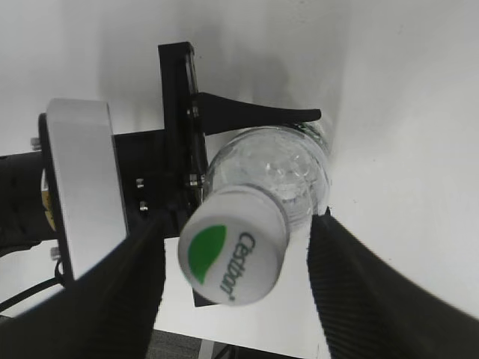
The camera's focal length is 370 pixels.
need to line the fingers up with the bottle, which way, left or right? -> right
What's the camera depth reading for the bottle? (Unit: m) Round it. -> about 0.16 m
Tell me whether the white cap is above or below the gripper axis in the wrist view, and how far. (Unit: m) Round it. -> up by 0.01 m
